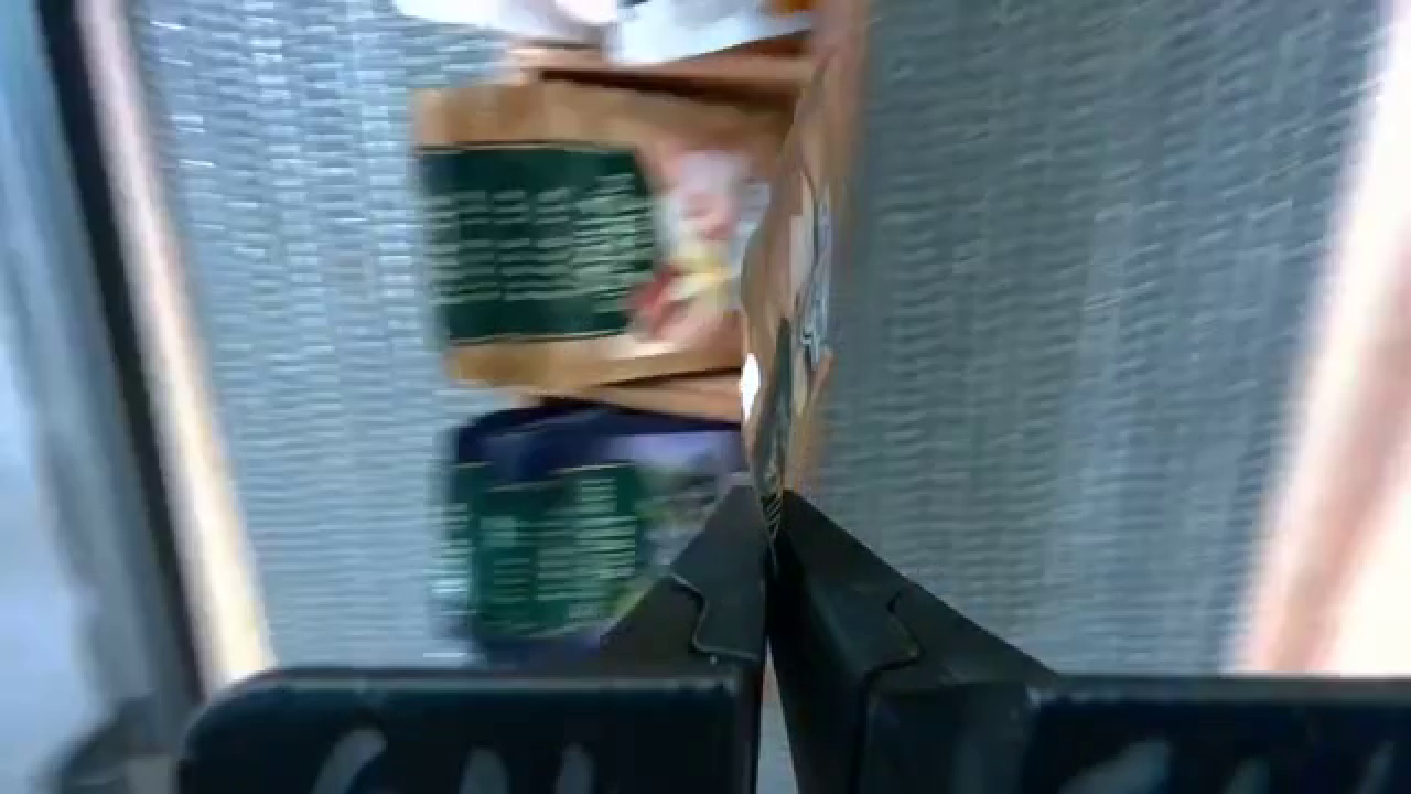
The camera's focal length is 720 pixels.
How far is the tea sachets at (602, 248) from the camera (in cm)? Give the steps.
True size ≈ 6.3 cm
Endpoints: (602, 89), (602, 382)
Apparent size = 382 - 89 = 293 px
Depth = focal length · true size / apparent size = 720 · 6.3 / 293 = 15.5 cm
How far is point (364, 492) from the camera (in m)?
0.259
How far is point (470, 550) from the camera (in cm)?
17.5
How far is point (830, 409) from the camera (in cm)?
21.4
